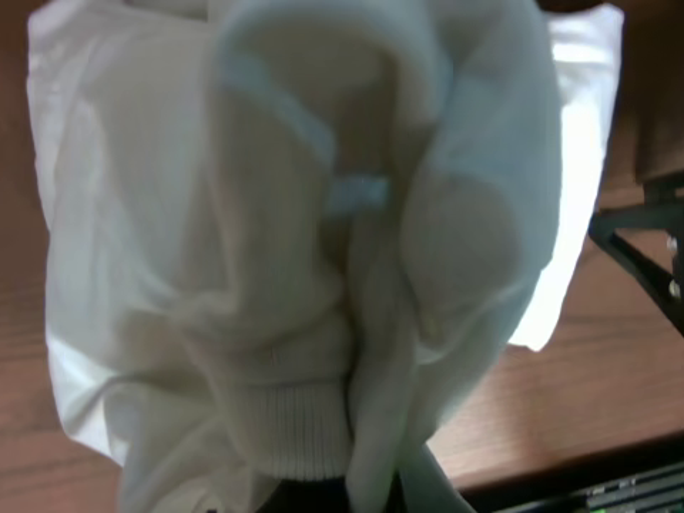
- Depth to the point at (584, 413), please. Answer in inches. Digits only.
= 13.0
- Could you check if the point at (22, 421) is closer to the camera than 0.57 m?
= yes
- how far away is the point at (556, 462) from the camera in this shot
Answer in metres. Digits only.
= 0.350
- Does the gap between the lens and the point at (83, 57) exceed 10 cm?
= yes
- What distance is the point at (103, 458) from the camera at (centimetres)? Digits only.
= 29.8
